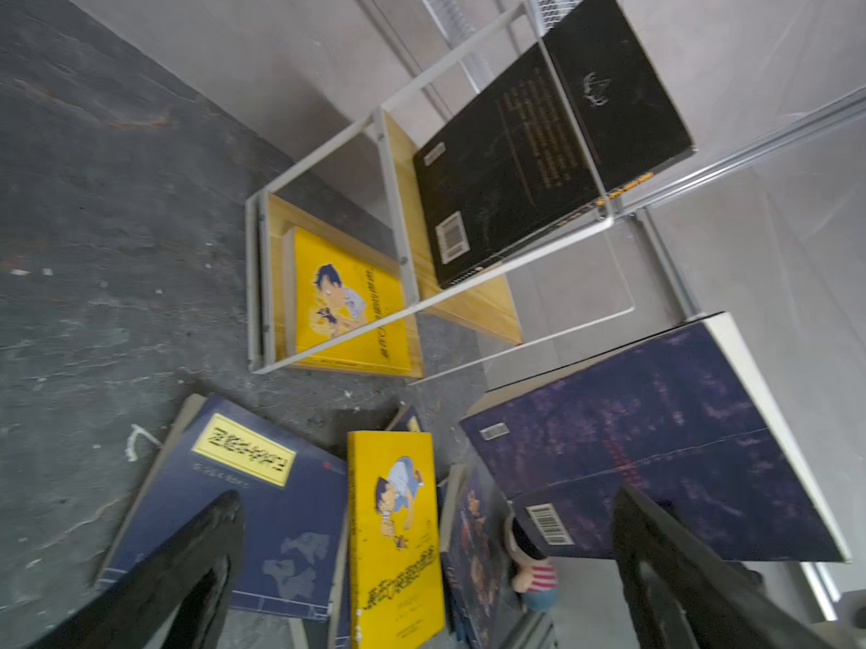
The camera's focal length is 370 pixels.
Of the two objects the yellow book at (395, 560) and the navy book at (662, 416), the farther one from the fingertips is the yellow book.
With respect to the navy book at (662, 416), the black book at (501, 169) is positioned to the left in the frame.
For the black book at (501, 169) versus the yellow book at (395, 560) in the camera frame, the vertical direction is up.
